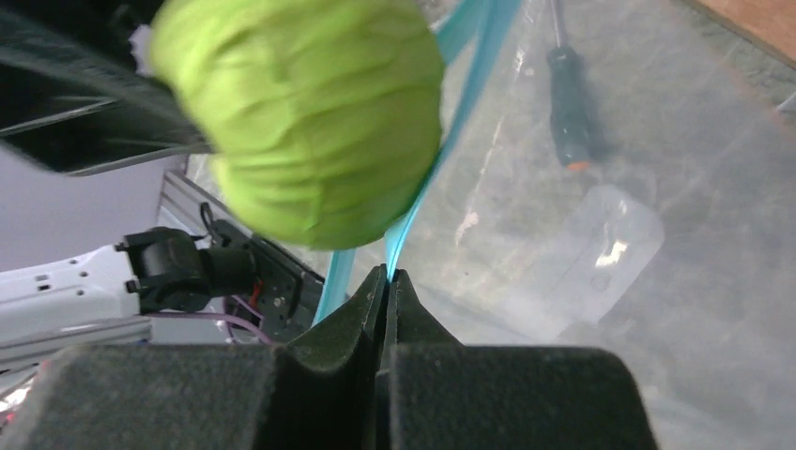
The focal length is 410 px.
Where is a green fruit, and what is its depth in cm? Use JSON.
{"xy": [302, 79], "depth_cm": 9.6}
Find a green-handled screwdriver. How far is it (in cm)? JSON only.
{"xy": [571, 126], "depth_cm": 29.7}
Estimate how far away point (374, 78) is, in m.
0.10
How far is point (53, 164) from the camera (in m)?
0.14
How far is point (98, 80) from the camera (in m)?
0.11
